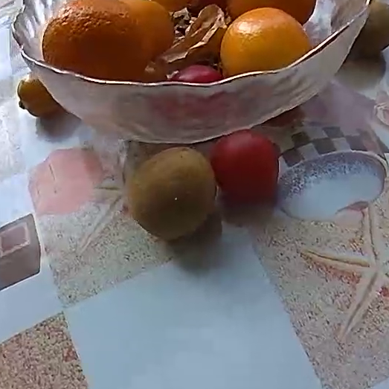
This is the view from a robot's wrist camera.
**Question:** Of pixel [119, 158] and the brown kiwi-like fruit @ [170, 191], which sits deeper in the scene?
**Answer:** Pixel [119, 158].

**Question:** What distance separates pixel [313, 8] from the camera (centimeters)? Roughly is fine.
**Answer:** 18 centimeters.

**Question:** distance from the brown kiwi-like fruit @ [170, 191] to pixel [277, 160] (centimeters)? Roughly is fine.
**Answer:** 4 centimeters.

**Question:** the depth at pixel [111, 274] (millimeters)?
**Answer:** 151 millimeters.

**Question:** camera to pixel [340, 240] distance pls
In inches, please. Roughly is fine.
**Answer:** 6 inches.

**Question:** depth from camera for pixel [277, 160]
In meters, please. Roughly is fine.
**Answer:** 0.15 meters.

